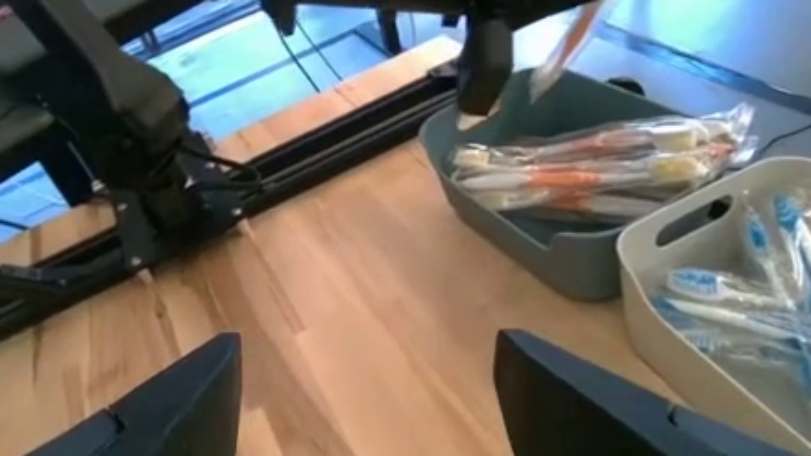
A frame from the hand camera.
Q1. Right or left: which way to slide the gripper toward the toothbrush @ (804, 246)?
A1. right

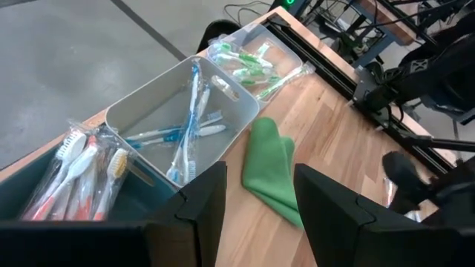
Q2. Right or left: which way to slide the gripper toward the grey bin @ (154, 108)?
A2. left

